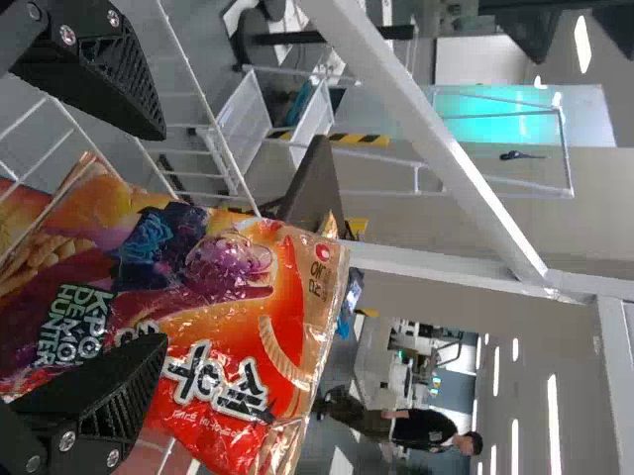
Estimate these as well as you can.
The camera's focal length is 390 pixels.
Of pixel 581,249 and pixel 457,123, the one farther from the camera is pixel 457,123.
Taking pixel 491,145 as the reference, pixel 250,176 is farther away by 0.3 meters.
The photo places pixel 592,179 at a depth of 1.6 meters.
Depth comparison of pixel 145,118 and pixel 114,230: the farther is pixel 114,230.
